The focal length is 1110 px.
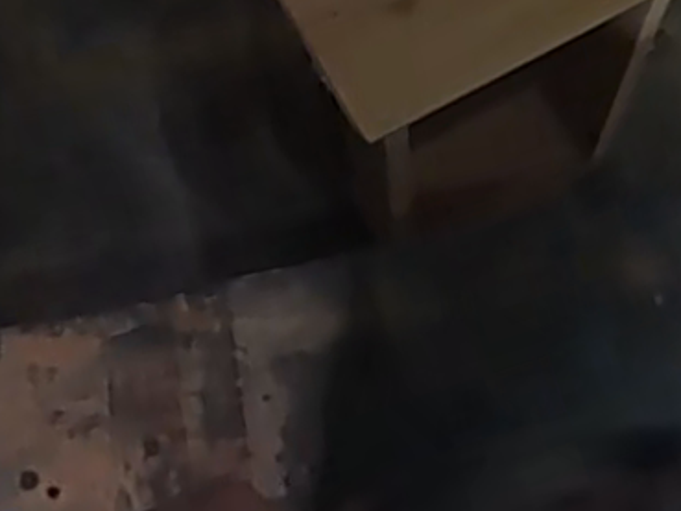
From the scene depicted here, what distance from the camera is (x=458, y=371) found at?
70.5 cm

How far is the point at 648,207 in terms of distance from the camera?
0.721 m

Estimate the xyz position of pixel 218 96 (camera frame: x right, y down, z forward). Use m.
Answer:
(-0.131, -0.174, 1.213)

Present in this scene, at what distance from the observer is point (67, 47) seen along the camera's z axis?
126.3 cm

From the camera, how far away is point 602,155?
1132mm

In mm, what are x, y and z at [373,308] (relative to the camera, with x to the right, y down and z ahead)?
(22, 34, 715)

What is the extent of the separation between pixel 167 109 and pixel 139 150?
53 mm

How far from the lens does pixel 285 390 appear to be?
2.310ft

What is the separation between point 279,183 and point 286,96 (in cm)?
9.4

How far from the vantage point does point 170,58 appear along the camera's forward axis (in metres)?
1.238

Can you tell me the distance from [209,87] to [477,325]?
23.77 inches

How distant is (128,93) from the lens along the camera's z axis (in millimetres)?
1231

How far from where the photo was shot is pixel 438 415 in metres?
0.700

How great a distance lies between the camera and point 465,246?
2.361 ft

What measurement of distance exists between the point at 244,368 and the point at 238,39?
2.007 ft

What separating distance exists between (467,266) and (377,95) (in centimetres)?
14.2

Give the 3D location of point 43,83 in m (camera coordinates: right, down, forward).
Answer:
(-0.325, -0.190, 1.245)
